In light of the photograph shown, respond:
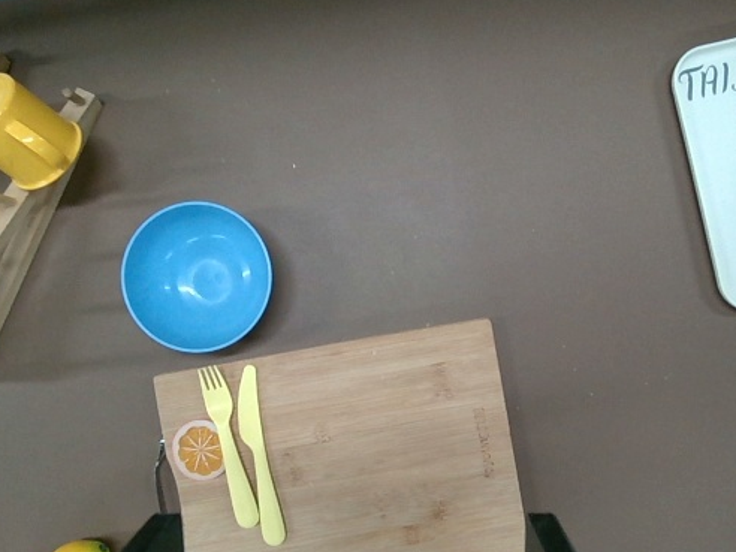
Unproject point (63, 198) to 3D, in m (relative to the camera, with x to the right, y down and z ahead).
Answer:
(-0.299, -0.076, 0.585)

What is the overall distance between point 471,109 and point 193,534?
1.620 feet

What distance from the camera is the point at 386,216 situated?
57.3cm

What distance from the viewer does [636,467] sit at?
1.804ft

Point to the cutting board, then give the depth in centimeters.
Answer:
[388, 465], 54.6 centimeters

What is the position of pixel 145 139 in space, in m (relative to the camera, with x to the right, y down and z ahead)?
(-0.218, -0.133, 0.585)

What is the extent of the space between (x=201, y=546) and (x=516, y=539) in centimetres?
30.4

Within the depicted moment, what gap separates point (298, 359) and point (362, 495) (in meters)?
0.144

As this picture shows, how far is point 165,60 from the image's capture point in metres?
0.589

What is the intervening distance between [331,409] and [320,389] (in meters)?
0.021

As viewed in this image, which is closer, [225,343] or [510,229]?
[225,343]

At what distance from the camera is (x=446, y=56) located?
1.904 feet

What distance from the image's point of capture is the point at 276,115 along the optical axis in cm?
58.2

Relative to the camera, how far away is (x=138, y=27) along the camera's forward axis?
0.592 m

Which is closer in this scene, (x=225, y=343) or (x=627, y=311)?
(x=225, y=343)

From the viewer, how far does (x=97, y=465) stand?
0.569m

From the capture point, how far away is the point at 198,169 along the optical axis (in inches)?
22.91
